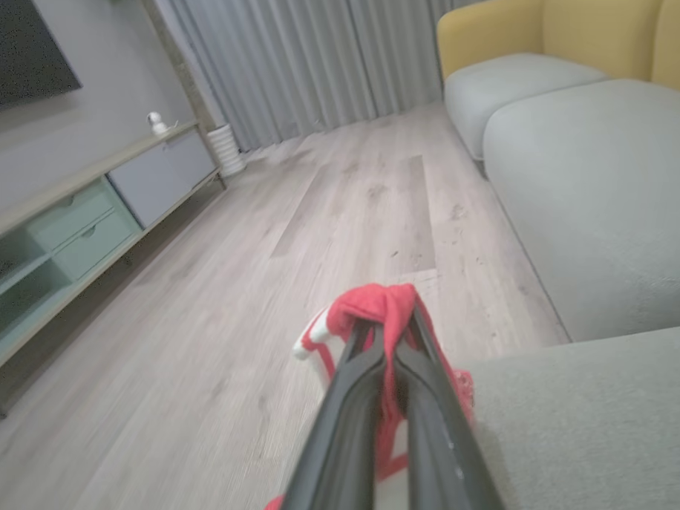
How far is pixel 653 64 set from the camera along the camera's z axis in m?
1.173

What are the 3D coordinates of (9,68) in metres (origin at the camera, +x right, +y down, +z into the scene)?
(-1.527, -0.863, 1.830)

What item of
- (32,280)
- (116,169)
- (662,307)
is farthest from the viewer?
(116,169)

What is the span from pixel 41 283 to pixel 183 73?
76.11 inches

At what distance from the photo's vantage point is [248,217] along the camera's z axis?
7.313 ft

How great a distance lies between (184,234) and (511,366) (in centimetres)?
225.7

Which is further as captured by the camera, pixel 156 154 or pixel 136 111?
pixel 136 111

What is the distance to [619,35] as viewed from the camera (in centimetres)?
131.3

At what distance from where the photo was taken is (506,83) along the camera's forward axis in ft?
5.081

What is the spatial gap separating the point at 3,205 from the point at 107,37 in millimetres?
1411

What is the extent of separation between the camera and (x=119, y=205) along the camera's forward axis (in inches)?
76.87

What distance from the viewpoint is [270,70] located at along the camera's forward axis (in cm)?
349.7

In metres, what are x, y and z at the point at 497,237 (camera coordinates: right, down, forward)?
(0.567, -0.066, 1.253)

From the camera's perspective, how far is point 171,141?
7.918ft

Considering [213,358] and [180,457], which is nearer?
[180,457]

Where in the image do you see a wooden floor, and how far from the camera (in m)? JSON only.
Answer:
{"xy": [357, 199], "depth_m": 1.950}

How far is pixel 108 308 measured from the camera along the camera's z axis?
5.877 feet

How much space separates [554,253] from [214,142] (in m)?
2.826
